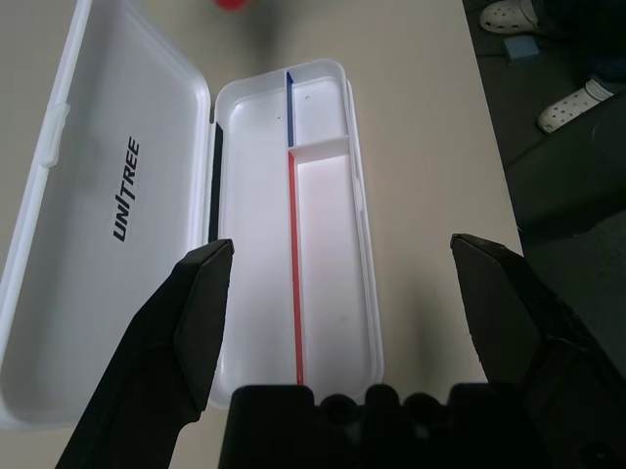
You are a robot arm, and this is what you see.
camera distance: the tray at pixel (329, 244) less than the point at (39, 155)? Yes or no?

No

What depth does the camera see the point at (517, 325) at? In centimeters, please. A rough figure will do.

8 cm

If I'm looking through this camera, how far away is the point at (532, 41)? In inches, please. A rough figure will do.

41 in

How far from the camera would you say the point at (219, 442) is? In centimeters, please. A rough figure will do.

18 cm

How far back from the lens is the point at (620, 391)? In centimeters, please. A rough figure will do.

6 cm

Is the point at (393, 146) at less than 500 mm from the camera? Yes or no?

Yes

